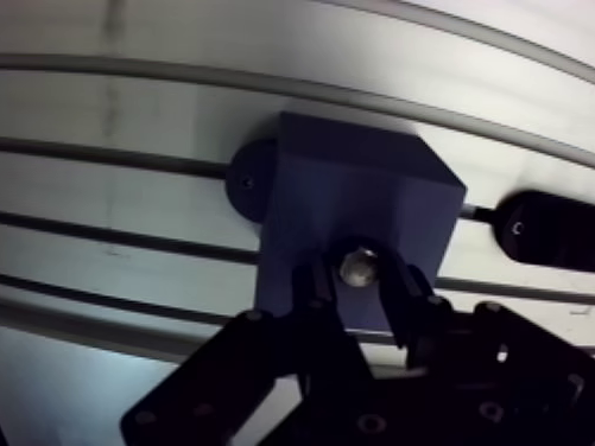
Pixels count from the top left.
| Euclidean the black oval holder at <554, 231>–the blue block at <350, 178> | 14.8 cm. |
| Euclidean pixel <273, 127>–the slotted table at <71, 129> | 11.0 cm. |
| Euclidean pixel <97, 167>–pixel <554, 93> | 25.9 cm. |
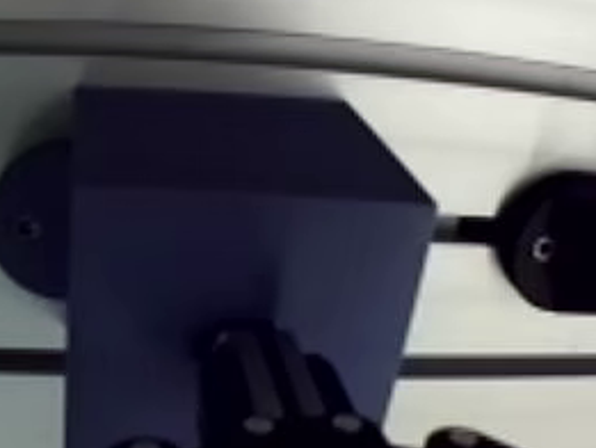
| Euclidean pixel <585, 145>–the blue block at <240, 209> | 14.1 cm. |
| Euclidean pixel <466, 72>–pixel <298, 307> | 10.7 cm. |
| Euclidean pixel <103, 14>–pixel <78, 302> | 8.4 cm. |
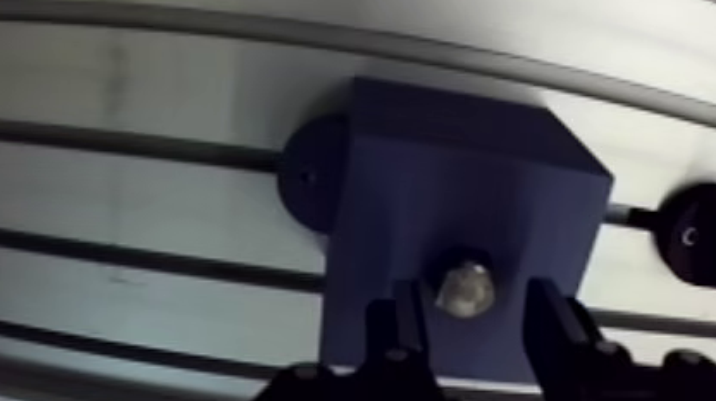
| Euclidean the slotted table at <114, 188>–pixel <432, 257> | 13.6 cm. |
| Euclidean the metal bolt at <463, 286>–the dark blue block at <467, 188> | 2.7 cm. |
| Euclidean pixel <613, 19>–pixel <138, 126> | 18.2 cm. |
